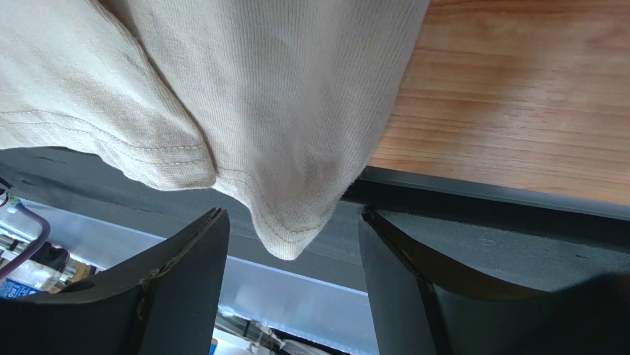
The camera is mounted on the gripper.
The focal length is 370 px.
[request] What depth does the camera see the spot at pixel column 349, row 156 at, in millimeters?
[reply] I'd estimate 109 millimeters.
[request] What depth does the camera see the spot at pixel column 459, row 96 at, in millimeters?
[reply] I'd estimate 87 millimeters.
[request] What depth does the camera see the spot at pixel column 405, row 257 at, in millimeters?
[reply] I'd estimate 94 millimeters.
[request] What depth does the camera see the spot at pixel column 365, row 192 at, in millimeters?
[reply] I'd estimate 141 millimeters.
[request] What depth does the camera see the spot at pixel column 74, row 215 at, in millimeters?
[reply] I'd estimate 341 millimeters.
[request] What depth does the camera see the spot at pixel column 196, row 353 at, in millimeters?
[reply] I'd estimate 103 millimeters.
